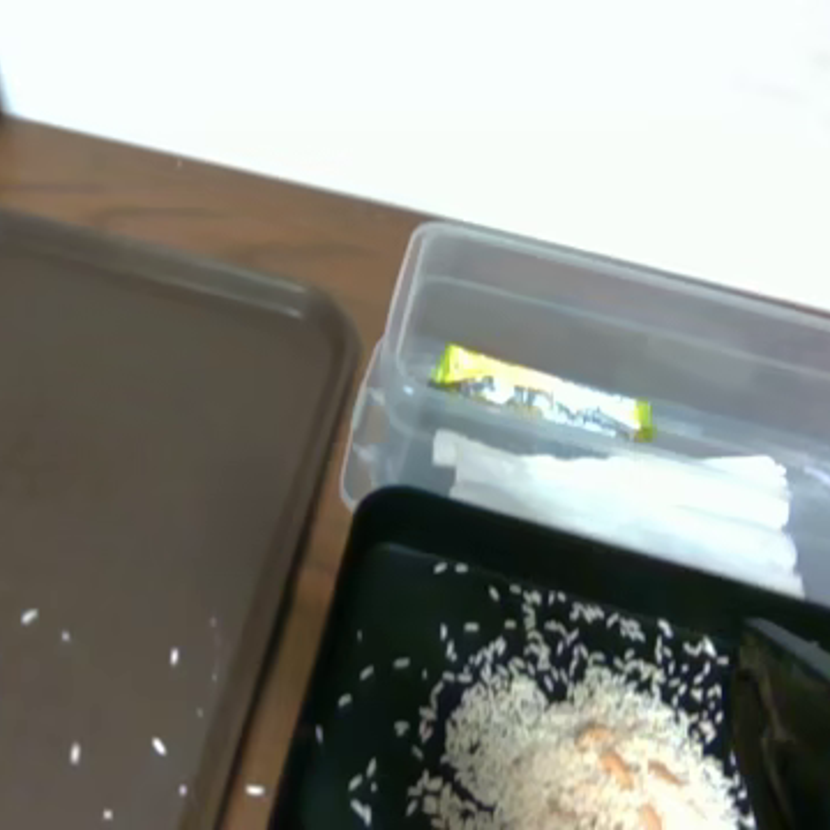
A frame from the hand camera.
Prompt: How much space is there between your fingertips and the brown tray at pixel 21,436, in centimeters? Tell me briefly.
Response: The separation between the fingertips and the brown tray at pixel 21,436 measures 35.2 cm.

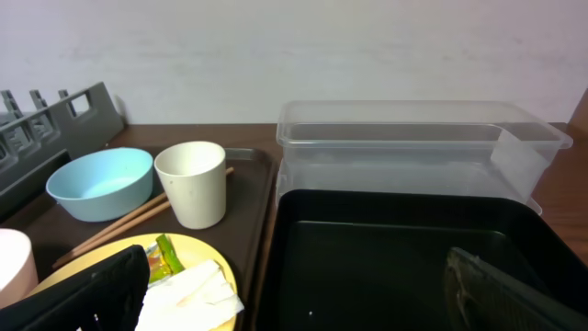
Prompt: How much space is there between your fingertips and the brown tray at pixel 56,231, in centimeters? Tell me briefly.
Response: The separation between the fingertips and the brown tray at pixel 56,231 measures 37.5 cm.

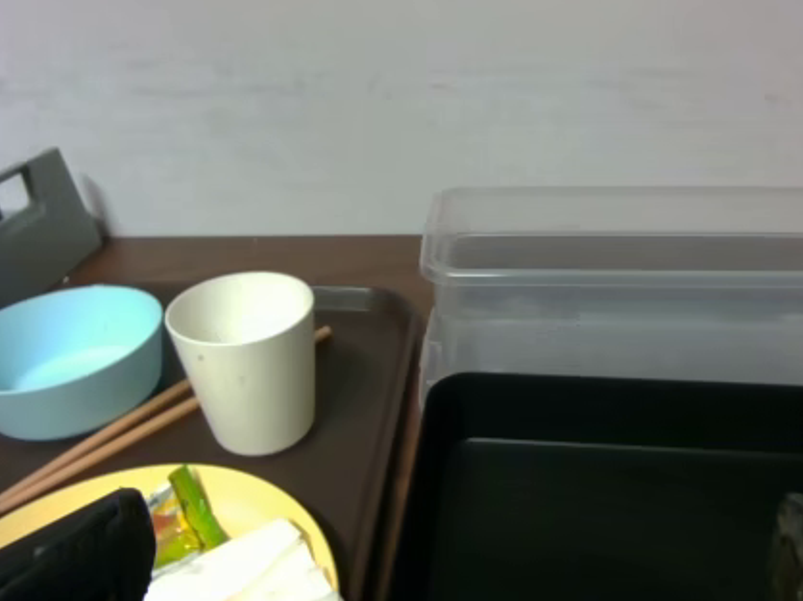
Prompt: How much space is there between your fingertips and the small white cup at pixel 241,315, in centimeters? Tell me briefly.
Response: The separation between the fingertips and the small white cup at pixel 241,315 measures 29.0 cm.

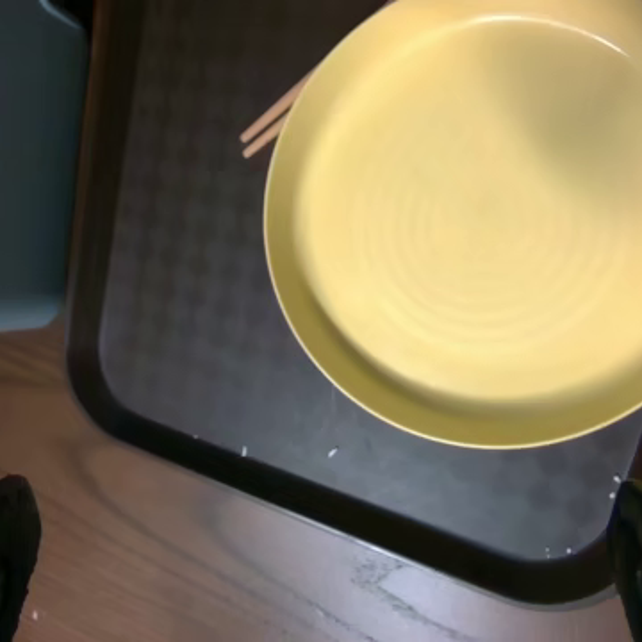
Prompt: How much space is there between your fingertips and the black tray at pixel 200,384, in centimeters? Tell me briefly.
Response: The separation between the fingertips and the black tray at pixel 200,384 measures 21.9 cm.

